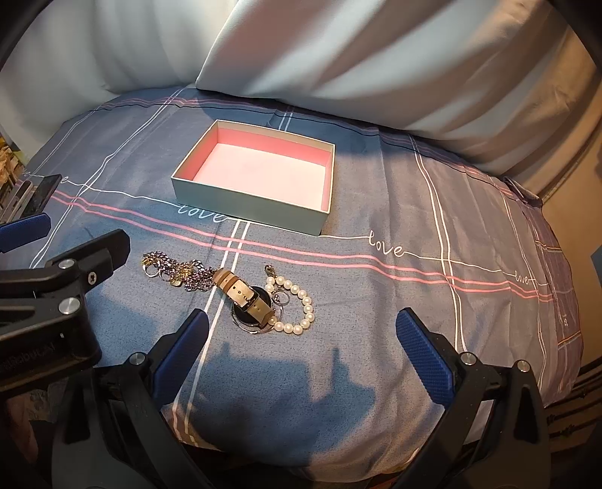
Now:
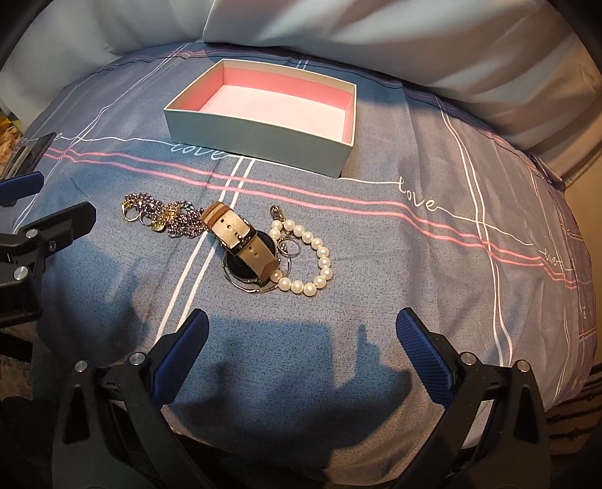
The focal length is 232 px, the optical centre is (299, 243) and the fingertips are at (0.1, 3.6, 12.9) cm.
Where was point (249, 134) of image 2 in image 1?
[245, 202]
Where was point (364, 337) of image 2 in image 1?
[340, 362]
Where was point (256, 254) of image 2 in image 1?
[259, 309]
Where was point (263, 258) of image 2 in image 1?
[263, 311]
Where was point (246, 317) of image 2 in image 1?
[251, 352]
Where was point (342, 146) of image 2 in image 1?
[321, 213]
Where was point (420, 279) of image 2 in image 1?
[385, 316]
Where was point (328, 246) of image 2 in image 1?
[311, 296]
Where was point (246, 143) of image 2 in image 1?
[242, 209]
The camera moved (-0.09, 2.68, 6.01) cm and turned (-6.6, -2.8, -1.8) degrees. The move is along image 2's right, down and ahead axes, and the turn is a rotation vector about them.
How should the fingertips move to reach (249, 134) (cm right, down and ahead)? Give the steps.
Match in image 1: (245, 202)
Lens distortion: too large to triangulate
Estimated depth ≈ 20.7 cm
Right of the camera ≈ -4.9 cm
Down from the camera ≈ -10.7 cm
From the fingertips = (right, down, depth) − fingertips = (-4.9, -10.7, 20.7) − (0.1, 3.6, 12.9) = (-5.0, -14.3, 7.8) cm
Is that point where the fingertips would close? no
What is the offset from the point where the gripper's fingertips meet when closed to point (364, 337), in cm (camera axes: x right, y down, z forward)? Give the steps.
Match in image 1: (340, 362)
Lens distortion: noticeable, but triangulation still works here
Corrected for the turn = (340, 362) rotated by (6.6, 2.8, 1.8) degrees = (346, 332)
Shift in x = 346 − 364 = -18 px
Pixels from centre = 346 − 299 = 47 px
Depth = (focal length × move right − pixels from centre × move ahead) / shift = (232 × (-0.09) − 47 × 6.01) / (-18) = (-20.88 − 282.47) / (-18) = -303.35 / (-18) = 16.9 cm
Right of the camera ≈ 5.1 cm
Down from the camera ≈ 7.5 cm
From the fingertips = (right, down, depth) − fingertips = (5.1, 7.5, 16.9) − (0.1, 3.6, 12.9) = (5.0, 3.9, 4.0) cm
Is that point where the fingertips would close? no
